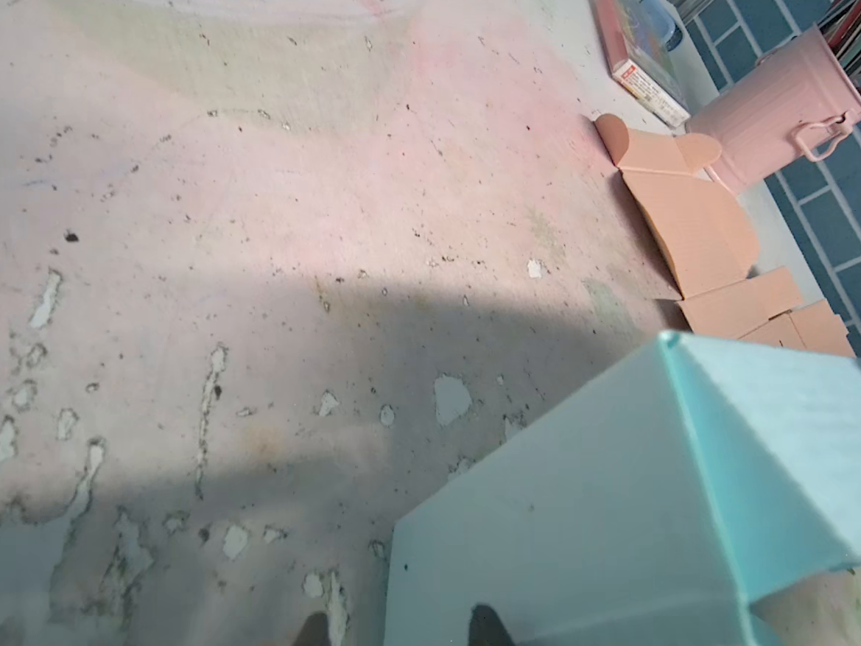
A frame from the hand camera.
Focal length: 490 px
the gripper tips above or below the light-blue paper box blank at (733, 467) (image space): below
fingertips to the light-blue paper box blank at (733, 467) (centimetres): 6.5
